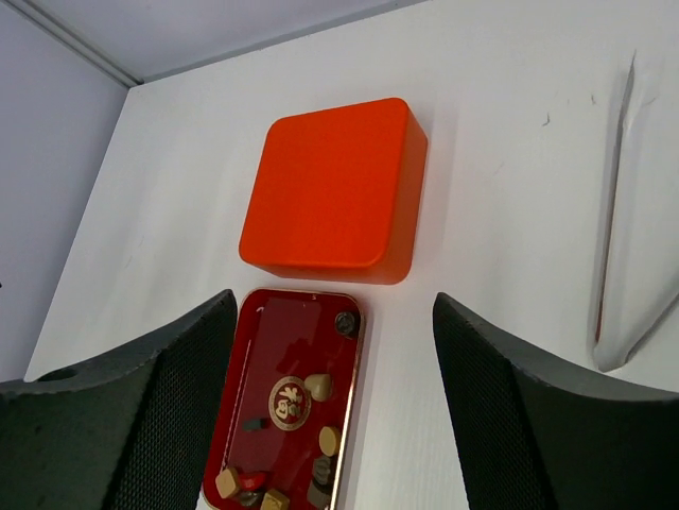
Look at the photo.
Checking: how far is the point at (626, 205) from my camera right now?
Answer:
13.5 inches.
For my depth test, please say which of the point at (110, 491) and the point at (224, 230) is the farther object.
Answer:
The point at (224, 230).
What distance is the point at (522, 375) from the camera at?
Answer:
3.2 inches.
